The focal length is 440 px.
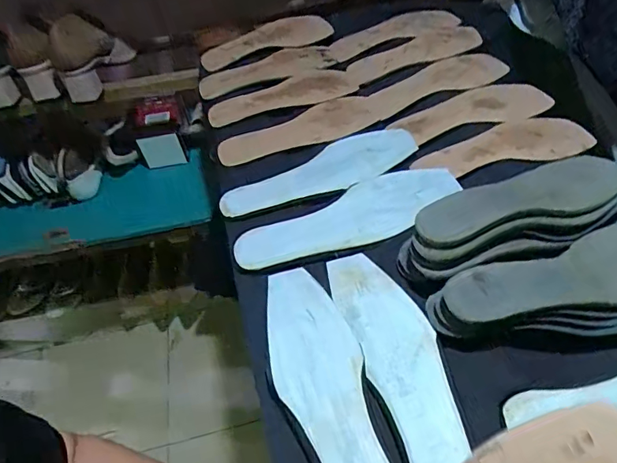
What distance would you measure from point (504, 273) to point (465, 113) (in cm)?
31.3

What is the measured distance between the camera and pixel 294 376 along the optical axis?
1.341 ft

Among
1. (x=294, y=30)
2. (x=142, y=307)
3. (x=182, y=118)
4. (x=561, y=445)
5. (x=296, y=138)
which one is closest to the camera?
(x=561, y=445)

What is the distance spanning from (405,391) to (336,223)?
8.06 inches

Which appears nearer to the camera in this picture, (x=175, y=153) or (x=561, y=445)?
(x=561, y=445)

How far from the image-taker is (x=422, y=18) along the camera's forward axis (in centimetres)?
77.6

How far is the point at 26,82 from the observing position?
0.832m

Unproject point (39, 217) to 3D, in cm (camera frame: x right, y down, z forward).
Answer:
(-62.3, -3.3, 105.9)

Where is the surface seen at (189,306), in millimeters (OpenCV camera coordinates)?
(-387, 245, 1465)

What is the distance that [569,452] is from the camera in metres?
0.212

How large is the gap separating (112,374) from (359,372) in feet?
4.403

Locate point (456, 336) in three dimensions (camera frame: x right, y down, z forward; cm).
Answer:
(13.7, 9.7, 40.3)

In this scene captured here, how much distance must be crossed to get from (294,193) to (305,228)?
64mm

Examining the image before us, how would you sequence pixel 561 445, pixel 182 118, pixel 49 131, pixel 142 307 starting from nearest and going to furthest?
1. pixel 561 445
2. pixel 49 131
3. pixel 182 118
4. pixel 142 307

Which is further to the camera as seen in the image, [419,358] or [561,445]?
[419,358]

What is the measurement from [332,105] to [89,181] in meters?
0.639

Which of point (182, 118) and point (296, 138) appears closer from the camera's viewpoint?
point (296, 138)

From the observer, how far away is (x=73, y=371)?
150.3cm

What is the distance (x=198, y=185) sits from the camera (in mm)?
1065

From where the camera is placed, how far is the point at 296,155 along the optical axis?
620 mm

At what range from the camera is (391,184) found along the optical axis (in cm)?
55.7

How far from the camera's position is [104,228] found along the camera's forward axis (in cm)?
110.1

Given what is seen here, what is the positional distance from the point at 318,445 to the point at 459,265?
0.205 metres
